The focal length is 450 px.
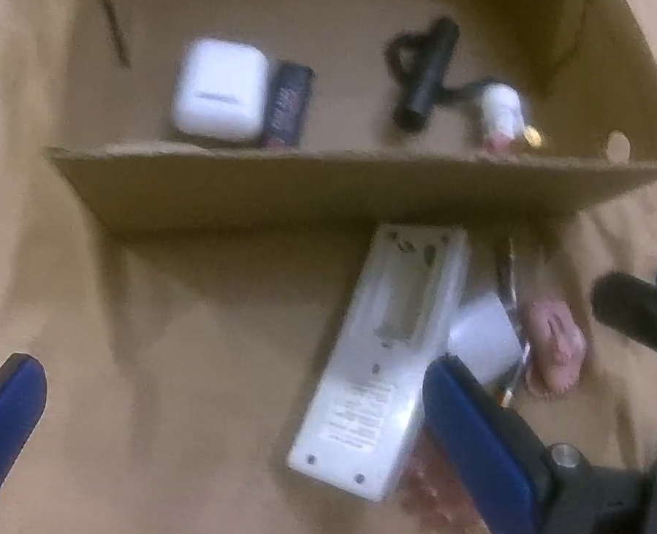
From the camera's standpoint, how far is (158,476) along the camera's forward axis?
0.550 ft

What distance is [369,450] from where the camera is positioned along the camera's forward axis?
16.5 cm

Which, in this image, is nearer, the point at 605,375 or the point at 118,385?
the point at 118,385

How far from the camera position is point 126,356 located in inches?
6.88

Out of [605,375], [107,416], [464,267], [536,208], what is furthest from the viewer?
[605,375]

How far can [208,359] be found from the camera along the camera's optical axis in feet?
0.604

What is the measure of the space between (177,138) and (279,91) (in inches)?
2.19

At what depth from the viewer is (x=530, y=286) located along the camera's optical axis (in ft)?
0.772

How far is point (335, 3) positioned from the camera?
242mm

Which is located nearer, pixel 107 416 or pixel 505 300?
pixel 107 416

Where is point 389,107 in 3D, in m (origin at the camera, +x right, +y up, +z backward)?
(0.036, 0.086, -0.235)

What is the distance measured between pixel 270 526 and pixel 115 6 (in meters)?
0.240

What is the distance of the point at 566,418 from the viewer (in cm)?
22.5

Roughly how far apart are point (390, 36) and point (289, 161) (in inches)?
7.02

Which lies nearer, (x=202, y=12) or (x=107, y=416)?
(x=107, y=416)

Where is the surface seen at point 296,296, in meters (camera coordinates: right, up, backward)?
(-0.014, -0.013, -0.200)

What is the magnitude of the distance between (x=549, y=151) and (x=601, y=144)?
0.124 ft

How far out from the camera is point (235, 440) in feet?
0.590

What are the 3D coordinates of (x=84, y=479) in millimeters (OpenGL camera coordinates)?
(-99, -96, -158)

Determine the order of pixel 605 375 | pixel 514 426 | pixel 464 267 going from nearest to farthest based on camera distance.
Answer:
pixel 514 426, pixel 464 267, pixel 605 375

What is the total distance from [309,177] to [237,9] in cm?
15.8

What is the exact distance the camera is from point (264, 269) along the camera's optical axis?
0.199 m

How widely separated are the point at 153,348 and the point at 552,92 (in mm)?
287
